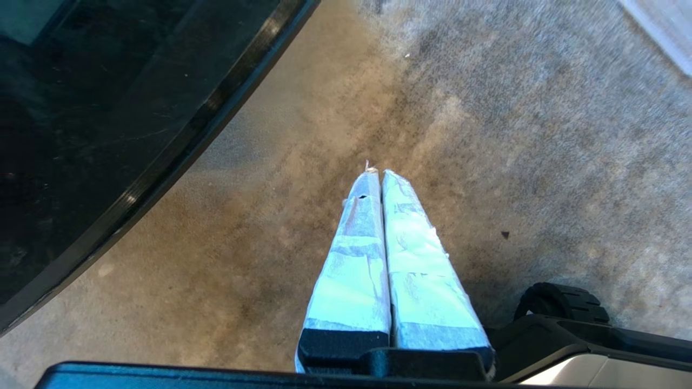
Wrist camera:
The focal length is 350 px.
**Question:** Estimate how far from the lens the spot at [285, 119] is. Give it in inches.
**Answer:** about 21.1 inches

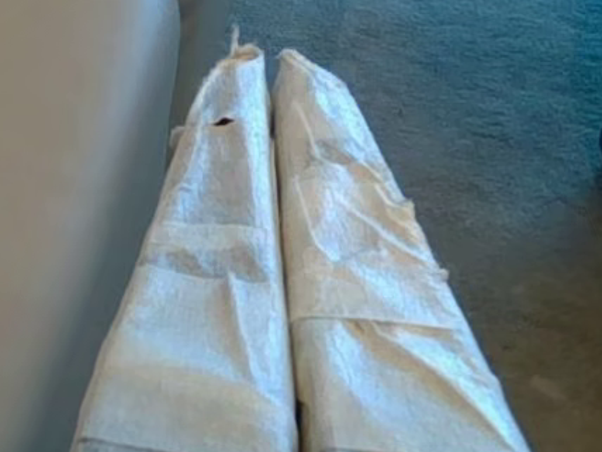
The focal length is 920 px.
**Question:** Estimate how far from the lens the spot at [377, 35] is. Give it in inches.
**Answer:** about 42.8 inches

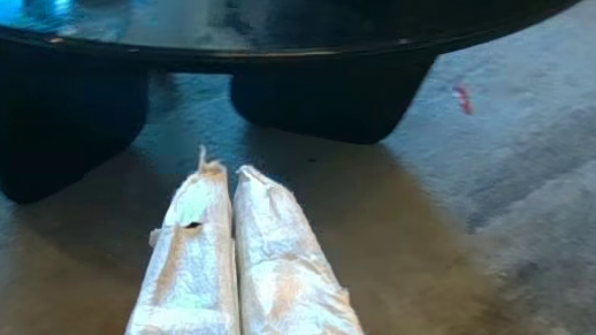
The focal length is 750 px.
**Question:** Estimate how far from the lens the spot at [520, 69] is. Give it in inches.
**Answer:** about 53.9 inches

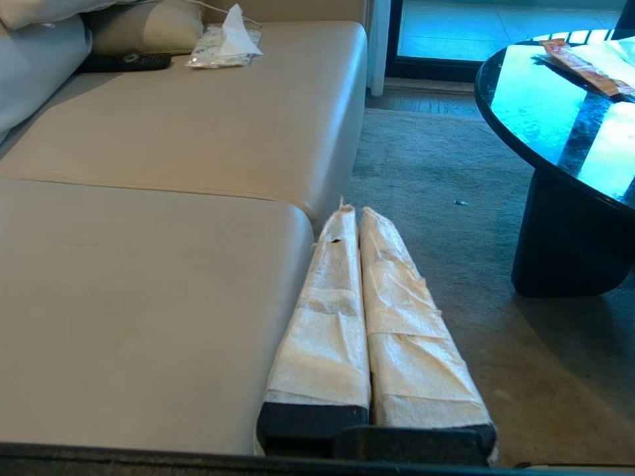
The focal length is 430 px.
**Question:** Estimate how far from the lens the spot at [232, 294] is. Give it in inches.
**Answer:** about 16.9 inches

